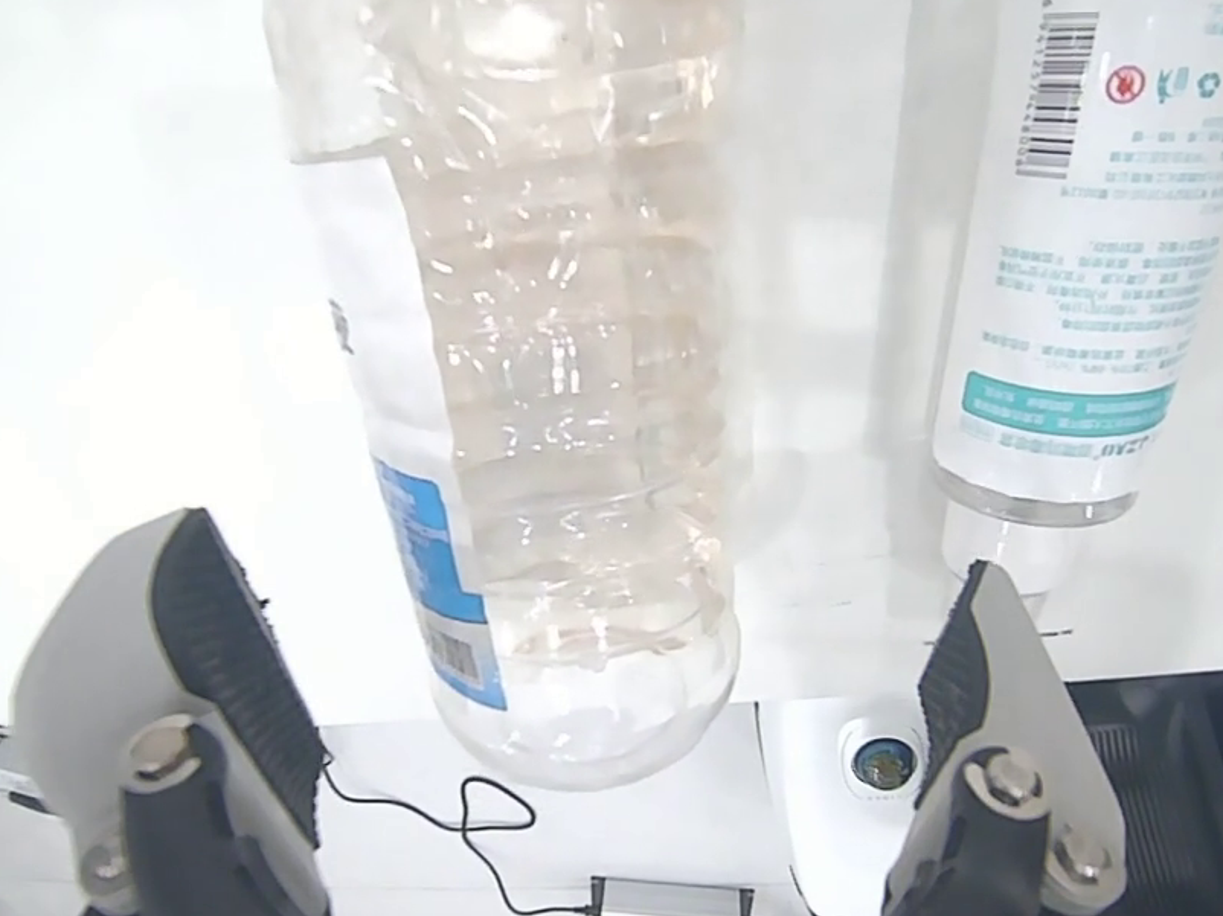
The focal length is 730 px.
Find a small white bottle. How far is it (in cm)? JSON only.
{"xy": [1141, 20], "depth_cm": 9.1}
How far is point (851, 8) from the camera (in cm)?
12.3
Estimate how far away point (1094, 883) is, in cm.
7.9
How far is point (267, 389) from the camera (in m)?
0.174
